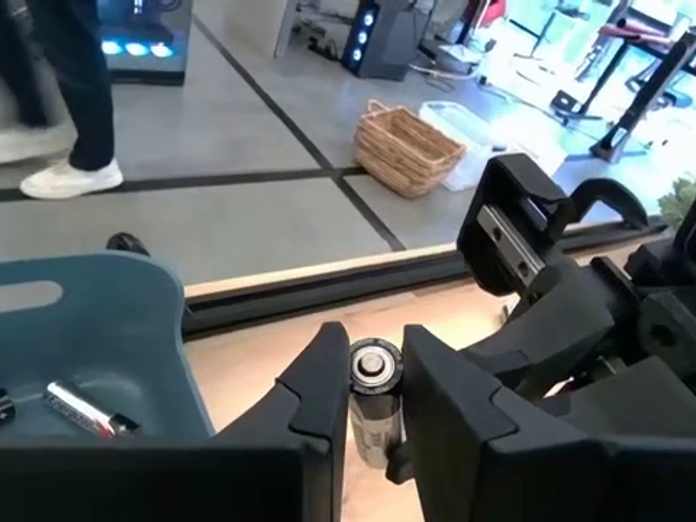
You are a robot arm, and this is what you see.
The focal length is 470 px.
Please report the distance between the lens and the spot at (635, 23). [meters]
3.852
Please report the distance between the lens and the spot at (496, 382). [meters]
0.075
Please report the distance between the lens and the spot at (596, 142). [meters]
3.828
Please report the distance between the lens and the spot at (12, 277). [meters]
0.192
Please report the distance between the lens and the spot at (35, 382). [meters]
0.225
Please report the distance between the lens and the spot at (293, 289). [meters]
0.324
